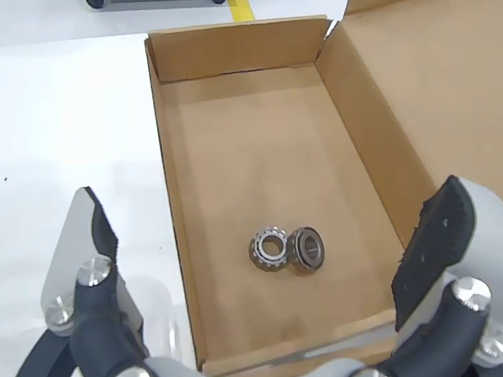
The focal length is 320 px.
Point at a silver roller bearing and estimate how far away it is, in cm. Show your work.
Pixel: (266, 248)
Endpoints: (267, 227), (269, 271)
Apparent size = √((269 - 267)² + (271 - 227)²) = 44 px
True size ≈ 3.7 cm
Depth = focal length × true size / apparent size = 320 × 3.7 / 44 = 26.9 cm
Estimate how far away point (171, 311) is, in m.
0.262
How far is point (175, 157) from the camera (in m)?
0.332
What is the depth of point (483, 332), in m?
0.069
